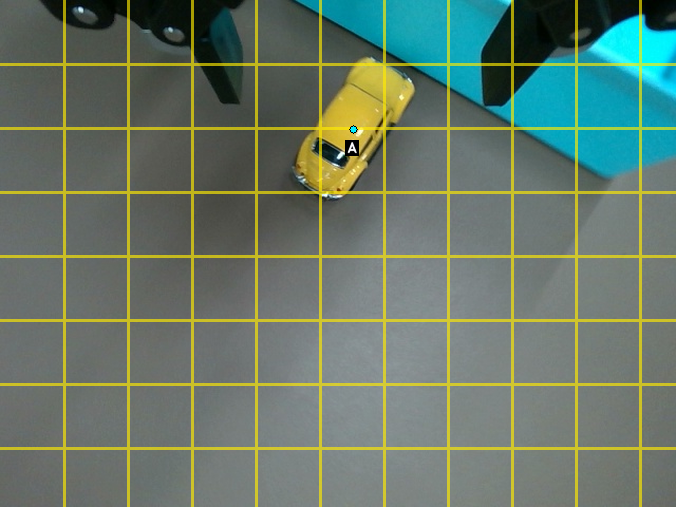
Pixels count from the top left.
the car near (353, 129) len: 0.10 metres
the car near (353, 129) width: 0.04 metres
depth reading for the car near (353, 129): 0.27 metres
